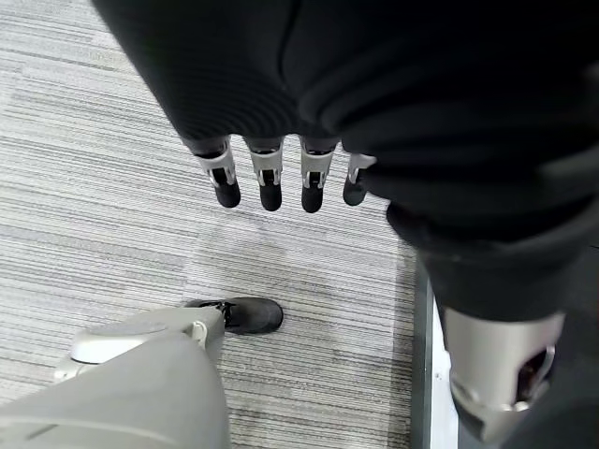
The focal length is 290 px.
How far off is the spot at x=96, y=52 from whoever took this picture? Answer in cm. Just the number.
59.6
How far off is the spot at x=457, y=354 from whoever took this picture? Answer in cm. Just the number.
10.3
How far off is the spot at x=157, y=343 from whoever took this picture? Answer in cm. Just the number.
19.6
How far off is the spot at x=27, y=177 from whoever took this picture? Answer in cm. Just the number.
52.0
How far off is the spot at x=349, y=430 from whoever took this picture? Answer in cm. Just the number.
51.9
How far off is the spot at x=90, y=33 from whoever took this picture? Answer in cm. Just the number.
60.4
